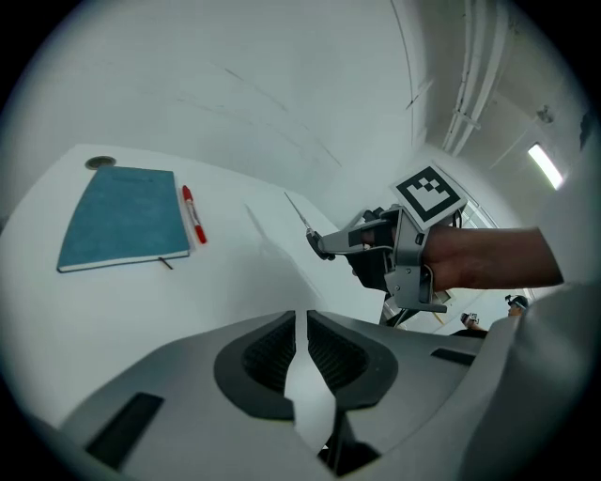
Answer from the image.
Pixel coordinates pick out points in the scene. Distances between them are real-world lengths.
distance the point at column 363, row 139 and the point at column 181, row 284 roughly 1.350 m
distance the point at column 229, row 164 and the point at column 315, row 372 roughly 0.749 m
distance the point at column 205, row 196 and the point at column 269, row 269 roughly 0.193 m
